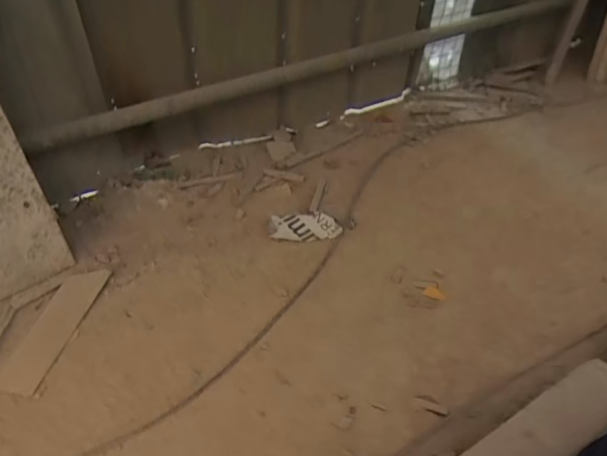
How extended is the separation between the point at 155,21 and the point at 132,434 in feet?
3.12

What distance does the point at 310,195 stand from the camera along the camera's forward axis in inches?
52.11

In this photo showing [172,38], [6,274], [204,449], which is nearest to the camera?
[204,449]

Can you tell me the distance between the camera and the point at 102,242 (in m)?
1.16

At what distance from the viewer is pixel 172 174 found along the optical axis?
4.475 ft

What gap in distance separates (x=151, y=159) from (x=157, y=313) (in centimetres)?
52.7

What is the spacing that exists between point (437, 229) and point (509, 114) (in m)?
0.74

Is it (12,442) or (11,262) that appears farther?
(11,262)

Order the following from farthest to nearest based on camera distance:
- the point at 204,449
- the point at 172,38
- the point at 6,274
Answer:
the point at 172,38 > the point at 6,274 > the point at 204,449

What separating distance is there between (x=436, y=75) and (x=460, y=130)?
0.40 m

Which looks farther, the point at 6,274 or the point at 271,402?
the point at 6,274

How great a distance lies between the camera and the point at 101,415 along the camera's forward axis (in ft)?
2.83

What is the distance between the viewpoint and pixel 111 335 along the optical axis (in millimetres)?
982

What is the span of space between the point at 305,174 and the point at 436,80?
0.83 m

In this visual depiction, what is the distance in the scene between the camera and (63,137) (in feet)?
3.78

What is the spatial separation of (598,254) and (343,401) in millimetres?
769

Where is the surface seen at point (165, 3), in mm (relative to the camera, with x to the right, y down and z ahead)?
(-329, -534, 1158)

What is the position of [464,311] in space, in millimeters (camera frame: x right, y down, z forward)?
(351, 181, 1057)

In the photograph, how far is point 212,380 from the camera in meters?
0.92

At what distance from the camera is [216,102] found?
1.34 meters

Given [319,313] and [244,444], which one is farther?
[319,313]

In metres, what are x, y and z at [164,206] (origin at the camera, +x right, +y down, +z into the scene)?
(-0.363, -0.057, 1.274)

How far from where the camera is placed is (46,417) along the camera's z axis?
0.86 metres
